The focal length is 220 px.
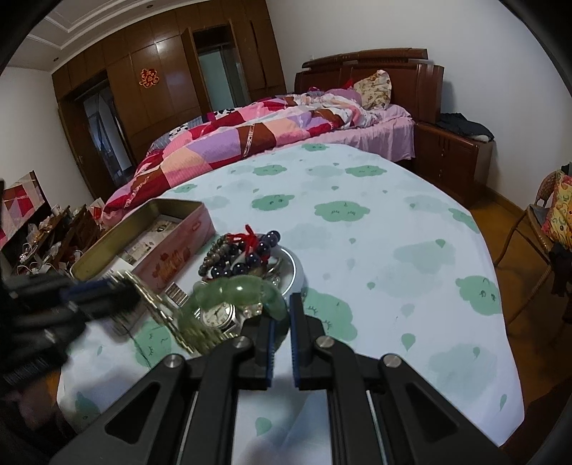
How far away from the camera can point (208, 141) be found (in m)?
0.926

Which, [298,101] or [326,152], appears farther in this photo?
[298,101]

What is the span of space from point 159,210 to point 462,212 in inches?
18.67

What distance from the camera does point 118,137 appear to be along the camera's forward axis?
10.788 feet

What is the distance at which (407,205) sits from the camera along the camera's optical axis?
0.243 m

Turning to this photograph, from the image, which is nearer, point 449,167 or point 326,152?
point 326,152

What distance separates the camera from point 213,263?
0.213 m

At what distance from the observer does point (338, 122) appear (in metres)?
1.098

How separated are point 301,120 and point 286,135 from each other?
18.0 centimetres

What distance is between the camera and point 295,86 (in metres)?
2.357

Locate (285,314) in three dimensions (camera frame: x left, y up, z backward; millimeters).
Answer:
(-3, -33, -98)

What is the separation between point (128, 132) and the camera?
232.1cm

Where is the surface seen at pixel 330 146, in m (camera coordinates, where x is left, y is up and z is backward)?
(-0.113, 0.214, -0.439)

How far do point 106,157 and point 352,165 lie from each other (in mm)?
4598

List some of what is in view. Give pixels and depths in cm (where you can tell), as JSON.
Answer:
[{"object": "wooden nightstand", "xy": [450, 157], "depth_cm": 98.2}, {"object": "green jade bracelet", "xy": [236, 288]}, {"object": "patchwork quilt", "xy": [250, 136], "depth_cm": 95.7}, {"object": "wristwatch", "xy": [218, 317], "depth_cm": 10.4}]

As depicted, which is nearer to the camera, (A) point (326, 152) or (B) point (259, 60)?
(A) point (326, 152)

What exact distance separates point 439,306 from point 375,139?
1.243 metres

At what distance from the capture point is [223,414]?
0.044 meters
